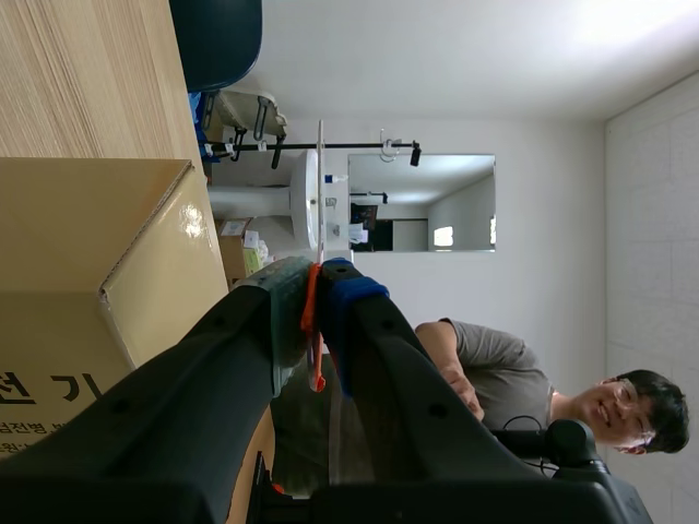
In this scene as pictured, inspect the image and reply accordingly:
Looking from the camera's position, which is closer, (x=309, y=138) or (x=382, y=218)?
(x=309, y=138)

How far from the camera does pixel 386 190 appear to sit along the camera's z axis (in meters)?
3.10

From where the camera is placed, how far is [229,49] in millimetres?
513

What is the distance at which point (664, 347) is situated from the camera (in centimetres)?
212.6

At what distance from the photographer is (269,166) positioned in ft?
8.49

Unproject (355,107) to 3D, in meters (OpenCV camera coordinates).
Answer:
(-0.003, -0.857, 2.402)

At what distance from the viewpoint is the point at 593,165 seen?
2.54 metres

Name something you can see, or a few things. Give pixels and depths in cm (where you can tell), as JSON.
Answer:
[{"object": "box", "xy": [89, 241], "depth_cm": 15.4}, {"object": "paddle", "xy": [319, 197]}, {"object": "person", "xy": [502, 377], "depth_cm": 102.7}]

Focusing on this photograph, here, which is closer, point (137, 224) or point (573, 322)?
point (137, 224)

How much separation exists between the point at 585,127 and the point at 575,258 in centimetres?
78.8

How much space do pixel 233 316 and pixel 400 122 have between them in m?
2.65

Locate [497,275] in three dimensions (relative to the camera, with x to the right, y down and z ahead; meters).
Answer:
(0.860, 0.098, 2.594)

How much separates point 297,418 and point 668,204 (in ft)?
6.83

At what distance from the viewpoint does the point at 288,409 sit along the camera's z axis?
3.430 ft

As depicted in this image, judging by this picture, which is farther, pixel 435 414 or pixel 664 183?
pixel 664 183

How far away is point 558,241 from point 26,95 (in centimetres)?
271.4

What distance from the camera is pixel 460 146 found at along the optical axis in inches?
101.48

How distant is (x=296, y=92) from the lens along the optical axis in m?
2.22
